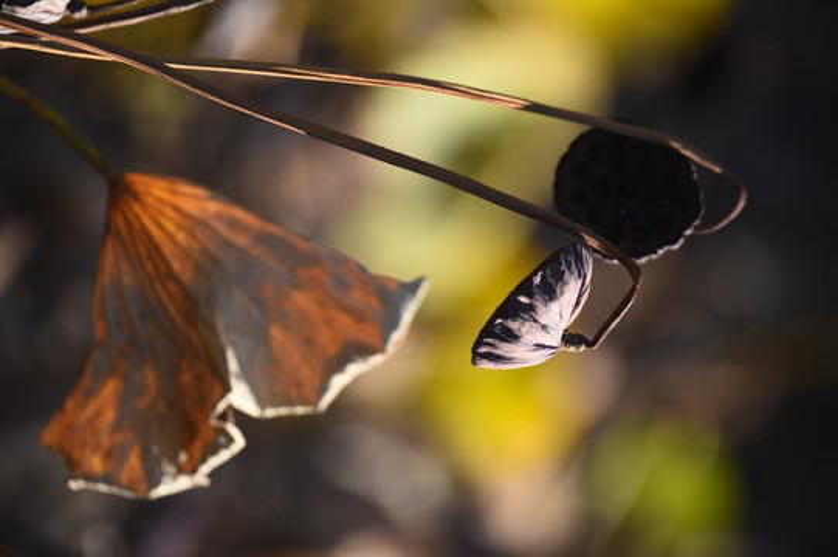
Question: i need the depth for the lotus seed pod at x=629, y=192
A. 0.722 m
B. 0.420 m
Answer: A.

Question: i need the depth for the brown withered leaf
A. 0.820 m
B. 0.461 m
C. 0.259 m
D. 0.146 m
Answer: A.

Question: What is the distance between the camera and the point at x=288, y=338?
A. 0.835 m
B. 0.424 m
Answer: A.

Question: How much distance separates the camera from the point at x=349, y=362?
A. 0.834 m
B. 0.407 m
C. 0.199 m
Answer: A.

